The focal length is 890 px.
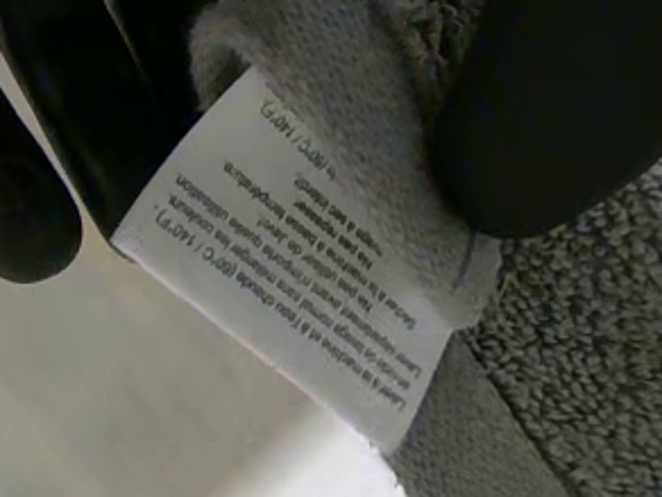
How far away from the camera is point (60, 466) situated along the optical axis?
547mm

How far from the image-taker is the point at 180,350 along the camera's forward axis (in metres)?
0.557

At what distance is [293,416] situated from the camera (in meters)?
0.591

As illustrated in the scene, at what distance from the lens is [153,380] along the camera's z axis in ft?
1.820

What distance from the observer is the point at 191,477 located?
0.573m

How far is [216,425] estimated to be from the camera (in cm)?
57.3
